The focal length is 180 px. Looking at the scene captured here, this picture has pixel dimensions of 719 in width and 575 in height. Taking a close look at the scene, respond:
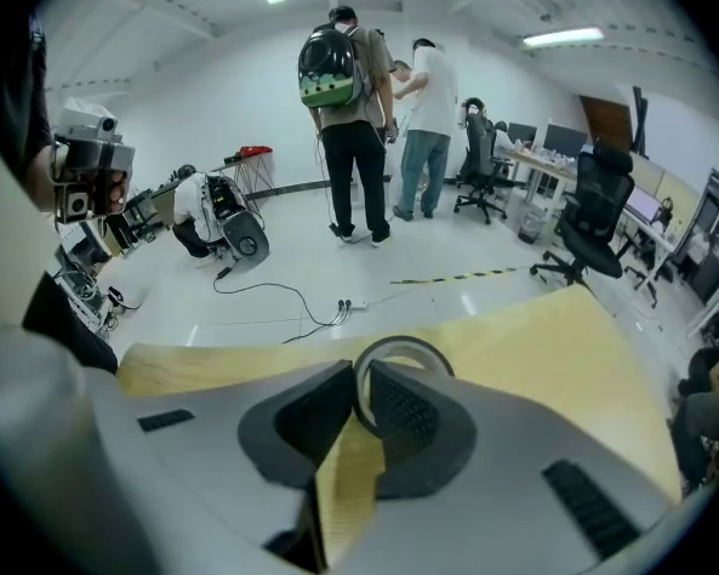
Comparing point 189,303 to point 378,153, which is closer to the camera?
point 378,153

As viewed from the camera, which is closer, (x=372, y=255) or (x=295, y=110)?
(x=372, y=255)

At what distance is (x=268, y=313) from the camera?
1099mm

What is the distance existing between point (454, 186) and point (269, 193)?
3.15m

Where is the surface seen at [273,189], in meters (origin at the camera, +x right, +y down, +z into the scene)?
(-1.466, -1.640, 2.688)

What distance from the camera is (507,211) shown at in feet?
6.38

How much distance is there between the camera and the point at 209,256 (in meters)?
1.50

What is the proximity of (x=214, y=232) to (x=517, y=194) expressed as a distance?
439.5 cm

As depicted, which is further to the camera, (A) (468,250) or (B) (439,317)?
(A) (468,250)

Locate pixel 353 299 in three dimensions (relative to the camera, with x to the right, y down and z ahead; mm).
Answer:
(-38, 73, 1147)

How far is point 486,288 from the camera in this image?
112.5 centimetres

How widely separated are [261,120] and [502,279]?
3.56m

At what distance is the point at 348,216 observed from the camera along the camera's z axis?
1.43 m

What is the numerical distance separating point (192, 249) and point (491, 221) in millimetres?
3167

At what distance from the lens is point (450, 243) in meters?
1.50

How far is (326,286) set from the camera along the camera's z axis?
123.2 centimetres

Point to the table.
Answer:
(540,335)

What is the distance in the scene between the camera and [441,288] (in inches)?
45.71
